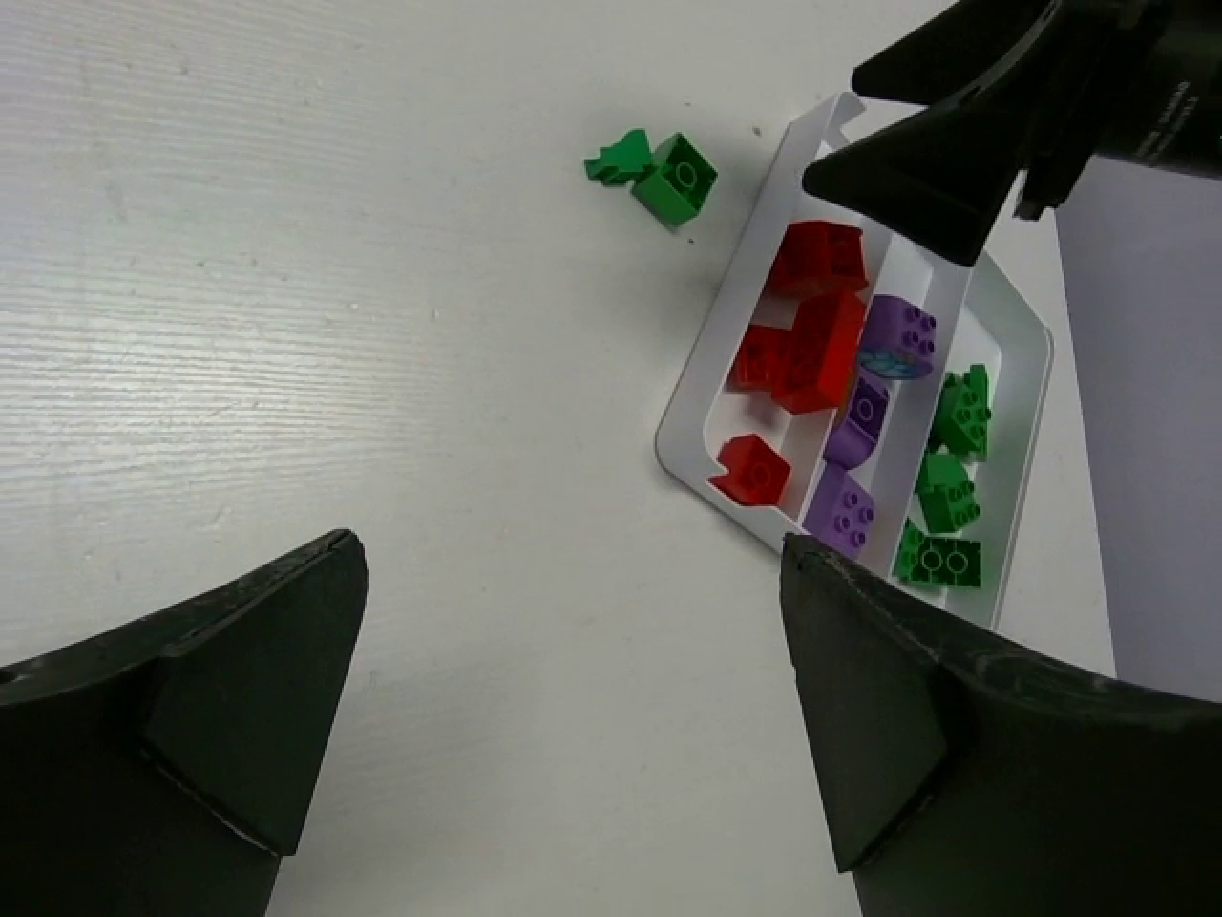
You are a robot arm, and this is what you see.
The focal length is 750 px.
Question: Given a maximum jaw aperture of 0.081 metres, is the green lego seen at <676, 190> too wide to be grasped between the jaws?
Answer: no

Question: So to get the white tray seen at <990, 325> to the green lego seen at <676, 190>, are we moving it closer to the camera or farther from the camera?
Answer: closer

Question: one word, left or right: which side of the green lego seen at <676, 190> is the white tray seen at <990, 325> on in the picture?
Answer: right

